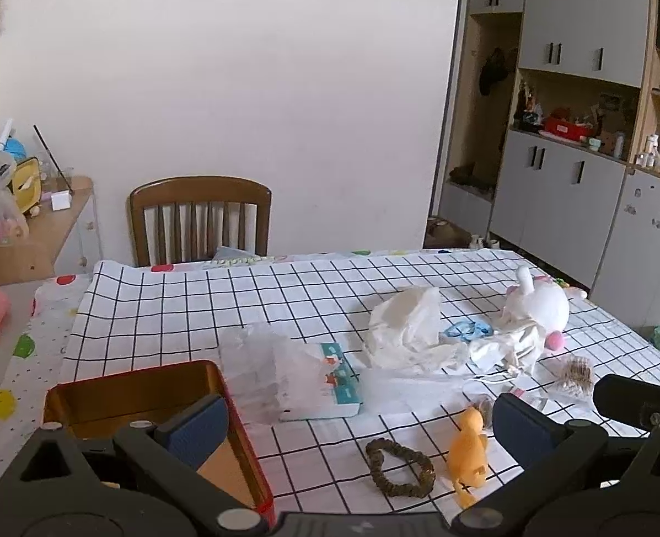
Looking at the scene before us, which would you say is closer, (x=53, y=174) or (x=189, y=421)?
(x=189, y=421)

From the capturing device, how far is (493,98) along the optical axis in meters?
2.981

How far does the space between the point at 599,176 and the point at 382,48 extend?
1.537 metres

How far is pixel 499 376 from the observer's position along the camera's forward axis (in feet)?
1.614

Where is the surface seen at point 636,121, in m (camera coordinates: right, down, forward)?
(1.677, -0.866, 1.731)

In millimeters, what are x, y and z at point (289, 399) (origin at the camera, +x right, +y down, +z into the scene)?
(-43, 132, 404)

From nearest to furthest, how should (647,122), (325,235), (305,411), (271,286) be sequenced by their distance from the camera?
(305,411)
(271,286)
(325,235)
(647,122)

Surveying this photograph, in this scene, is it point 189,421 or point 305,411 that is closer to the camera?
point 189,421

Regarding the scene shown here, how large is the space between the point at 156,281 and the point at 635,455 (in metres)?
0.685

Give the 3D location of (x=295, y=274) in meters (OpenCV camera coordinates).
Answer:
(-0.060, 0.009, 0.715)

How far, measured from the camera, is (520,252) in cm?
277.1

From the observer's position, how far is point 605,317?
2.160ft

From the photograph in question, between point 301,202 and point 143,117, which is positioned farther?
point 301,202

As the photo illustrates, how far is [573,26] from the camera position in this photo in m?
1.913

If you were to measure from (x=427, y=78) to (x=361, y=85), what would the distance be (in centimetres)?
27.9

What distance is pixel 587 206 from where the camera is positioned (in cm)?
209.5

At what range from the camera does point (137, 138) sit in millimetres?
1148

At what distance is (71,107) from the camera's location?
1018 mm

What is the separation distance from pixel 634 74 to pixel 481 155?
159.9 cm

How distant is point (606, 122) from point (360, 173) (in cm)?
189.6

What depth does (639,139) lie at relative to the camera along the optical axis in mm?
1746

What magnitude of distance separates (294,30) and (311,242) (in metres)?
0.767

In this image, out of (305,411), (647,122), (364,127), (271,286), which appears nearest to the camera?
(305,411)
